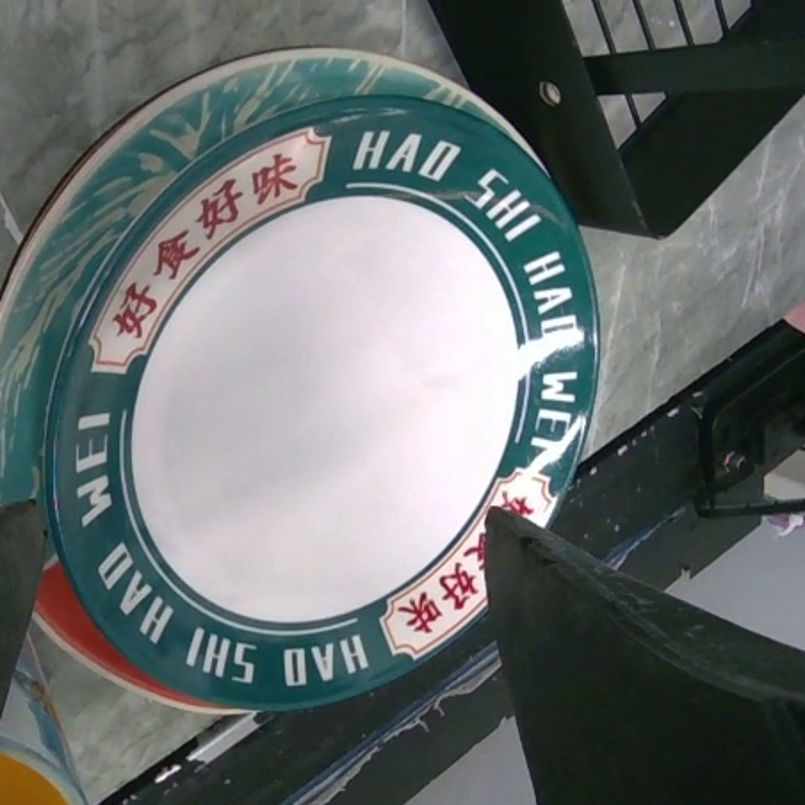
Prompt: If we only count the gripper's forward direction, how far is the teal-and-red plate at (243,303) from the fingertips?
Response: 9.3 cm.

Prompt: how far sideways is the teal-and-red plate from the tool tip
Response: 0.9 cm left.

